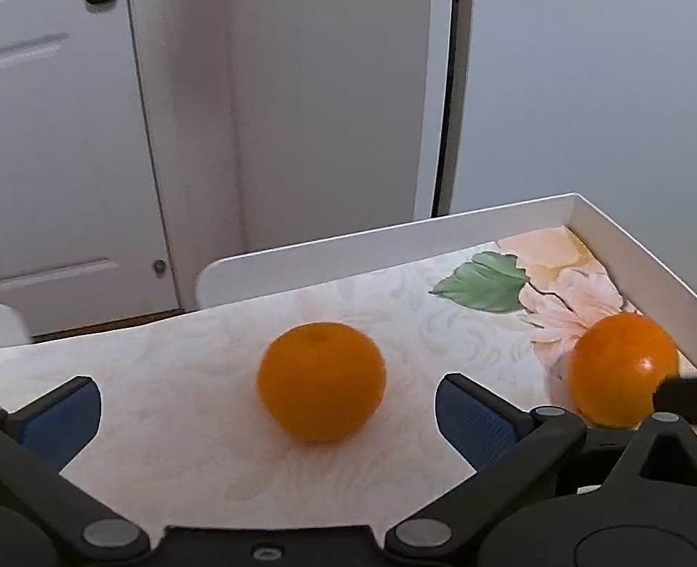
depth of the counter at pixel (162, 407) (centimeters):
25.0
deeper of the surface at (483, 152) and the surface at (213, 516):
surface at (483, 152)
direct distance the surface at (483, 152)–the counter at pixel (162, 407) (centimeters):
30.6
